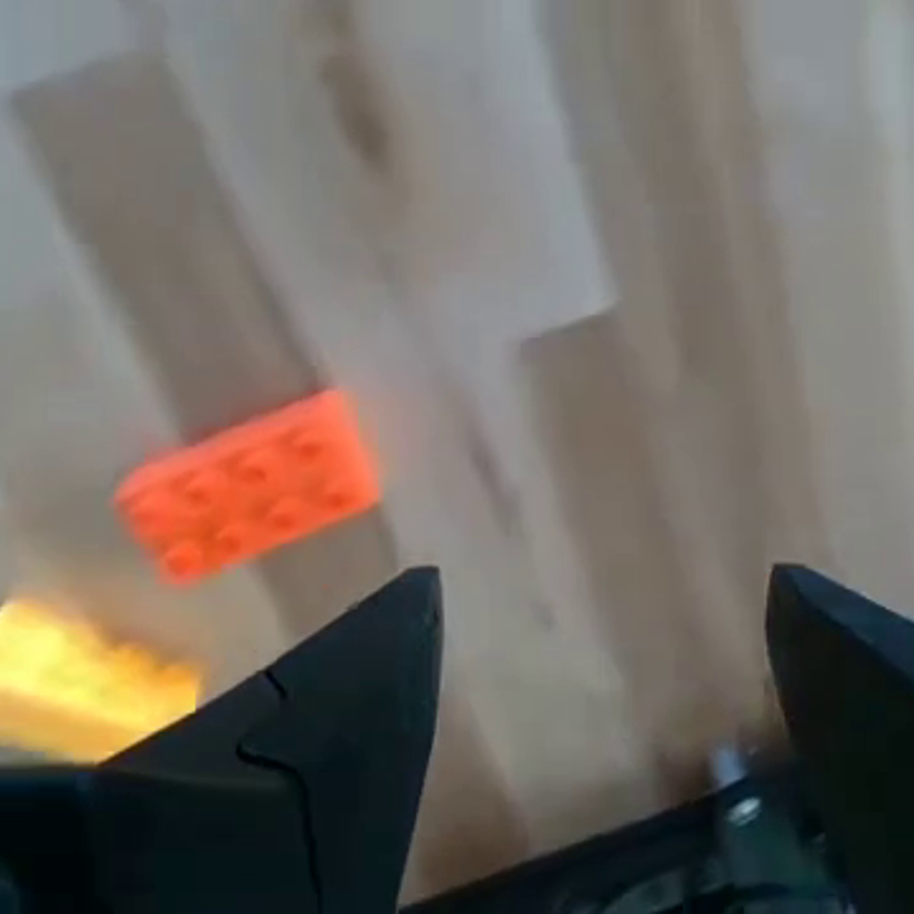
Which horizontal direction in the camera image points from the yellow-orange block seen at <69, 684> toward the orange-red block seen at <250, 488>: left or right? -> right
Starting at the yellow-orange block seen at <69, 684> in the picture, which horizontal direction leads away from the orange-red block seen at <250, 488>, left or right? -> left
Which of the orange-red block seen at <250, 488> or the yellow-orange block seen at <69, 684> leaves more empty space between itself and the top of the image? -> the yellow-orange block
